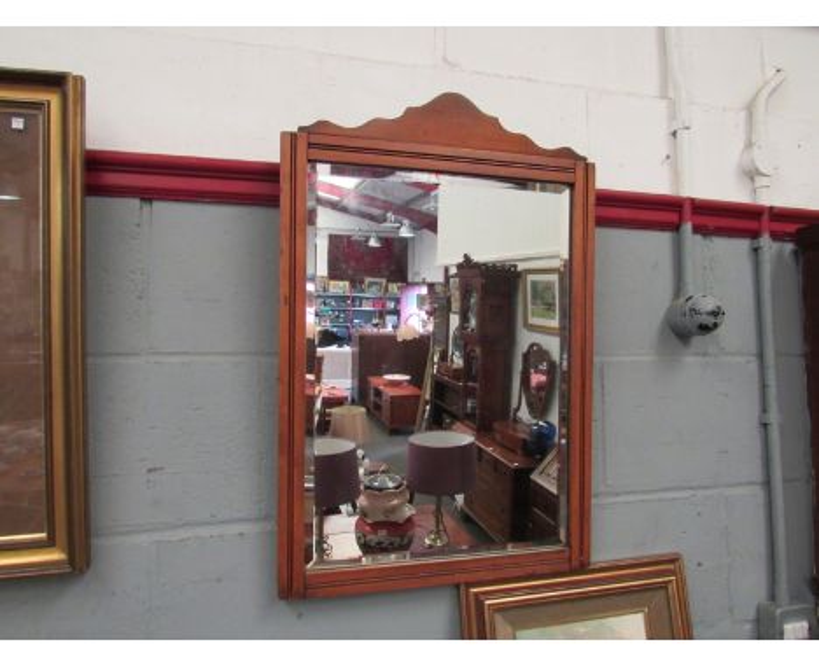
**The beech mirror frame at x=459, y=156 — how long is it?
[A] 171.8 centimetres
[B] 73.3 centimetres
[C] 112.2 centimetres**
B

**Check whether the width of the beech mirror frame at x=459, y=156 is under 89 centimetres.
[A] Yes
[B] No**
A

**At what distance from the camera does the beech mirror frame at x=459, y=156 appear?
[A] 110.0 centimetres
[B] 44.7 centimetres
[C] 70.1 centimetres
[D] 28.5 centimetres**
A

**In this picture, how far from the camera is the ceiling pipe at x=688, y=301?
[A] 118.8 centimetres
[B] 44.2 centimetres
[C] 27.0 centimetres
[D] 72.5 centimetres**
A

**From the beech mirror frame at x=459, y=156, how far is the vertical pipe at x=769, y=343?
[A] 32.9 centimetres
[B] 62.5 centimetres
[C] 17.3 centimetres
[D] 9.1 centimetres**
B

